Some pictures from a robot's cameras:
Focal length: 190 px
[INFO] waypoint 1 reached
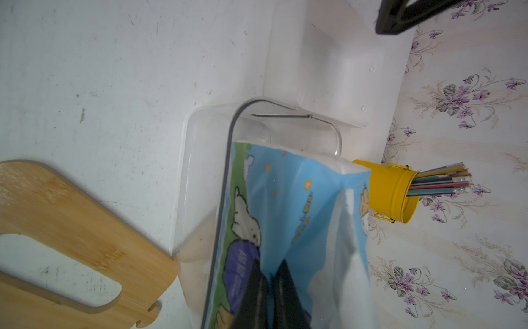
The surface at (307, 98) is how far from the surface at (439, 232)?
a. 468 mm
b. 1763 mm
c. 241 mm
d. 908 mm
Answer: a
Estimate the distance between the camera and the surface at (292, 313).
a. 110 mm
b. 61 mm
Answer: b
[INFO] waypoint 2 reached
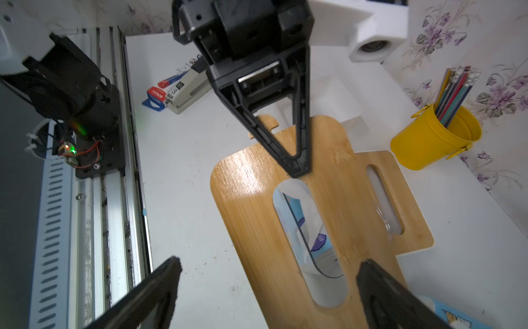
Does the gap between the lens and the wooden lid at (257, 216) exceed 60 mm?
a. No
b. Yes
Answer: b
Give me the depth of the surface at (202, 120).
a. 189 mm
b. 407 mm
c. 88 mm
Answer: b
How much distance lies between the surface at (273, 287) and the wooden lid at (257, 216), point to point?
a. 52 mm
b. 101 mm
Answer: a
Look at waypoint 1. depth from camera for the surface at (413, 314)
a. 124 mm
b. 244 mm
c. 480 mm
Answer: c
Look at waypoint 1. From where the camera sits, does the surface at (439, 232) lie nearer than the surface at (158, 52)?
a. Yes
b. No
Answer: b
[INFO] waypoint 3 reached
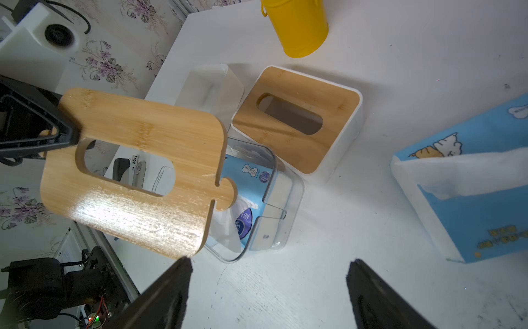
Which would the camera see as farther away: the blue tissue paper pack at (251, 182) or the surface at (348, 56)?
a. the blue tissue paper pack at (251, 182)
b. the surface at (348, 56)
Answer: b
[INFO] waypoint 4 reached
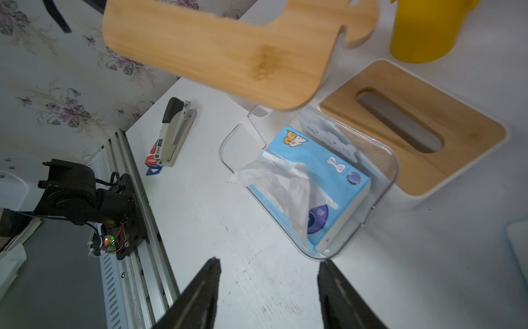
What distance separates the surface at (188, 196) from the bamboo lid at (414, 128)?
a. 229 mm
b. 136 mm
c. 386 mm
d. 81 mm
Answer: c
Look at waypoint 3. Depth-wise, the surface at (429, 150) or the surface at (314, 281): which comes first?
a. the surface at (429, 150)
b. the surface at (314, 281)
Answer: a
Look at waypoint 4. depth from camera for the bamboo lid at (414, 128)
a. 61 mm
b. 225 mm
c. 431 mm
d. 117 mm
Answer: b
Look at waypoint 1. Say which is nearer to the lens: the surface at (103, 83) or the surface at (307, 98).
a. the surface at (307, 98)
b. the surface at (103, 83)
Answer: b
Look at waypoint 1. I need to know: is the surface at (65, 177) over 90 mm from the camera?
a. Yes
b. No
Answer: a
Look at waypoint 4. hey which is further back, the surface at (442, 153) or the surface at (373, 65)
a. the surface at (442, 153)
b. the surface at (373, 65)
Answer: b
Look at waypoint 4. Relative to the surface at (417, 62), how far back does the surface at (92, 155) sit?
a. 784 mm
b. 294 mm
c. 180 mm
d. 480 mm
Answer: b
